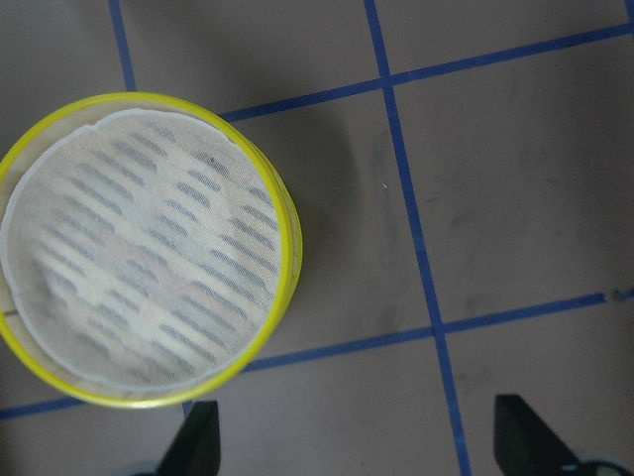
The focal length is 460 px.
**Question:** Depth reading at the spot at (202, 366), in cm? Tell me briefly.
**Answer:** 36.2 cm, roughly.

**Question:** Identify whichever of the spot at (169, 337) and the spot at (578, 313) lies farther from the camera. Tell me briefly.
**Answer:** The farther one is the spot at (578, 313).

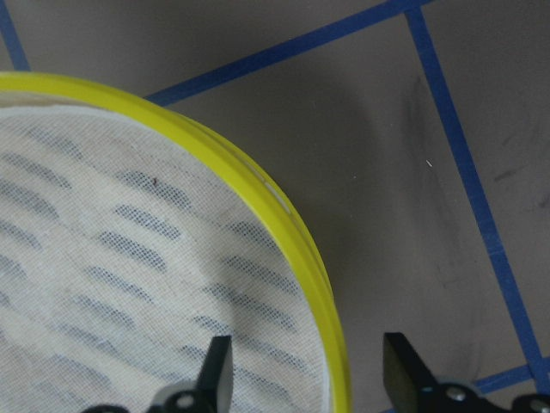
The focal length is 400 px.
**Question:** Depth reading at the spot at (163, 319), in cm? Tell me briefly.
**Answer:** 16.5 cm, roughly.

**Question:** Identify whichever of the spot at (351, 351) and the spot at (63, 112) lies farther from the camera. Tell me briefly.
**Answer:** The farther one is the spot at (351, 351).

